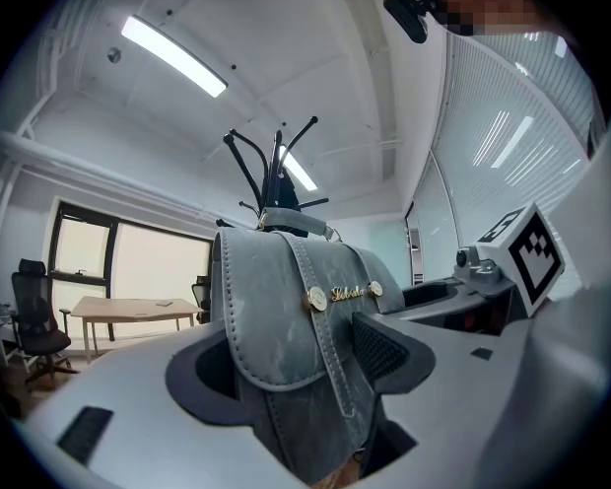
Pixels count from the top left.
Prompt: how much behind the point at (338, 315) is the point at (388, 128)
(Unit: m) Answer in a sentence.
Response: The point at (388, 128) is farther by 1.67m.

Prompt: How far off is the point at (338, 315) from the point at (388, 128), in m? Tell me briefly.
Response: Looks like 2.79m.

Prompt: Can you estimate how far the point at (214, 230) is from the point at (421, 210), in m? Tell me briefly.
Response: Just about 3.22m.

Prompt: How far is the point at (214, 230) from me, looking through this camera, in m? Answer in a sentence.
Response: It's roughly 2.37m from the lens.

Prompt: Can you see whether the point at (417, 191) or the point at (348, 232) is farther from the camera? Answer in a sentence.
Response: The point at (348, 232) is farther.

